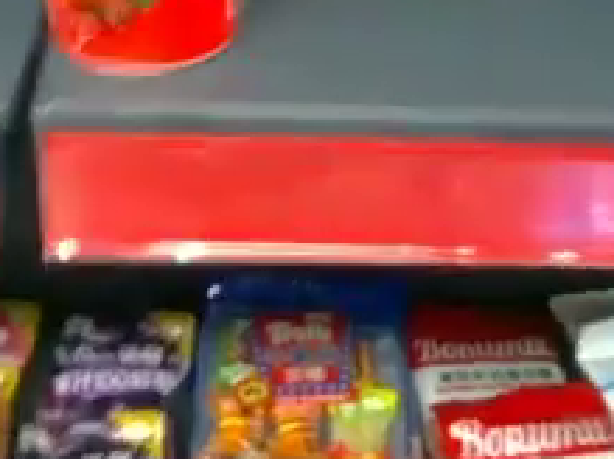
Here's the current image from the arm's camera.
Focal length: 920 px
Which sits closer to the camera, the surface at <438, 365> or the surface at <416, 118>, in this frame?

surface at <416, 118>

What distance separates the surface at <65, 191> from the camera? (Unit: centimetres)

28.4

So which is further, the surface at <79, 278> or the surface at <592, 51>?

surface at <79, 278>

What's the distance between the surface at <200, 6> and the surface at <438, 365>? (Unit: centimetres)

47.6

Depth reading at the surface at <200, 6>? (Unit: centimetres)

29.8

